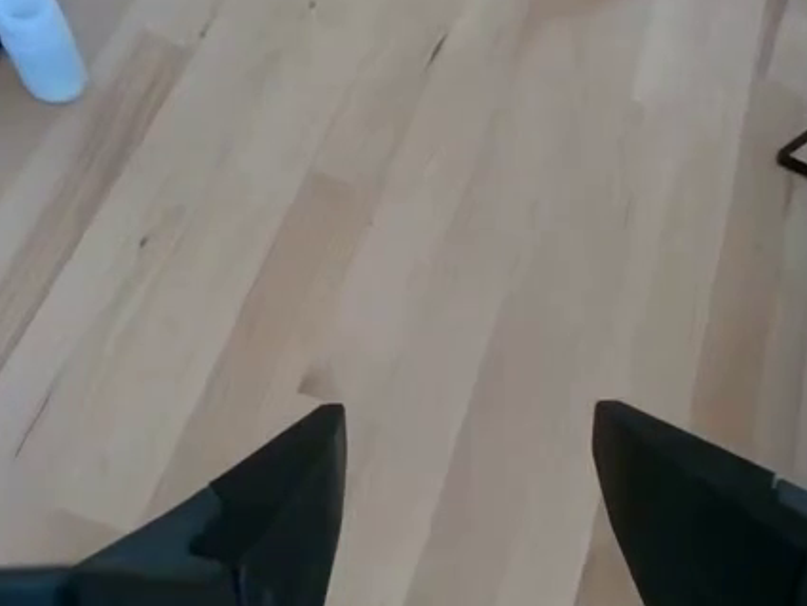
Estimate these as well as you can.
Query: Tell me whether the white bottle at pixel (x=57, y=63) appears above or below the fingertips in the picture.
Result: above
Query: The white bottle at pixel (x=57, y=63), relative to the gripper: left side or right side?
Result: left
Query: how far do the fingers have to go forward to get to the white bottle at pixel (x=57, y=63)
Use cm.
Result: 26.3
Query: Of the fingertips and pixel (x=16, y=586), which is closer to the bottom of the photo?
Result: pixel (x=16, y=586)
